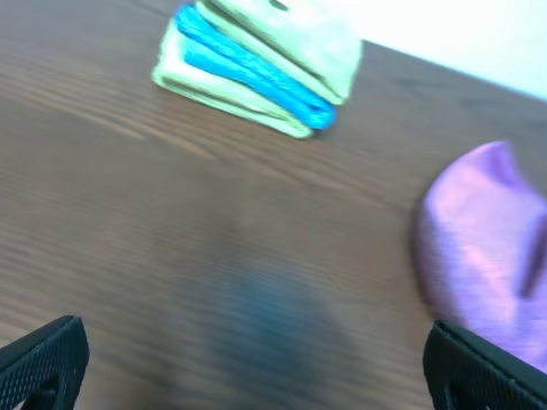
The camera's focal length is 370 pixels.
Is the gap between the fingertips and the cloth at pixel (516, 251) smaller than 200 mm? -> no
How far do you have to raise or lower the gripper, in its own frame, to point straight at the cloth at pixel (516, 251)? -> down: 85 mm
